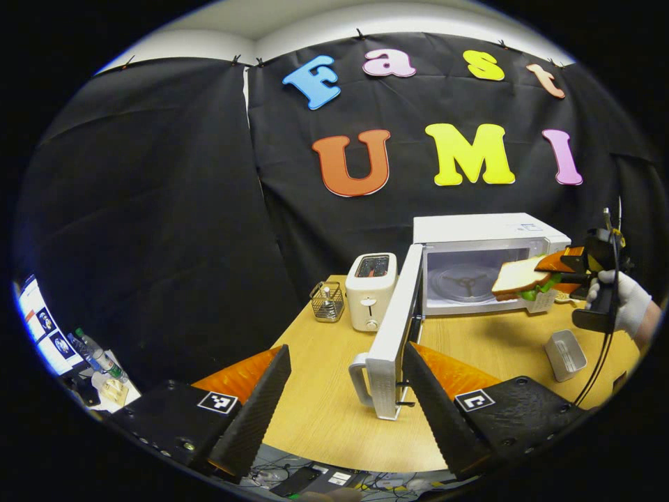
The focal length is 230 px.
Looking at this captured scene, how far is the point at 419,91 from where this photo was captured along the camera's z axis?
24.26 inches

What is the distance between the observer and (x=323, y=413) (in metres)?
0.31

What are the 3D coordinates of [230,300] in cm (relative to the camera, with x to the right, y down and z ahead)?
(-40.6, 21.2, 77.8)

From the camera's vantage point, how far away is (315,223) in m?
0.88

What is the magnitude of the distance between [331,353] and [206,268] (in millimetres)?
550

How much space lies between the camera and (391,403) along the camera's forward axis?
0.22 m

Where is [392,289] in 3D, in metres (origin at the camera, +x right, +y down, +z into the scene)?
(0.130, 0.099, 0.480)

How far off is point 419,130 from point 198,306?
1.11 meters

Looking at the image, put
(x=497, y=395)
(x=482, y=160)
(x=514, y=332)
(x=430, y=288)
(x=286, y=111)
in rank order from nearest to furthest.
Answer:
(x=497, y=395)
(x=514, y=332)
(x=430, y=288)
(x=482, y=160)
(x=286, y=111)

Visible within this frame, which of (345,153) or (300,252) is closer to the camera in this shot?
(345,153)

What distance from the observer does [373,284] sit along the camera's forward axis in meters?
0.48

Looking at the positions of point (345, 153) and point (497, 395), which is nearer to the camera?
point (497, 395)

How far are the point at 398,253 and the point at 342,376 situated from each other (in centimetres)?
60.0

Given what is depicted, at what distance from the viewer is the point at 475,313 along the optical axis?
487 mm

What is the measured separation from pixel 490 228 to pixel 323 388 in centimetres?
57.6

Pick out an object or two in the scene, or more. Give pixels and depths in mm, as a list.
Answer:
- open microwave door [394, 335]: 213 mm
- sandwich [520, 279]: 280 mm

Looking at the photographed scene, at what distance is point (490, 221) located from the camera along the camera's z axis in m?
0.52

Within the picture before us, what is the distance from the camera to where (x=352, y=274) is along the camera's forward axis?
548mm
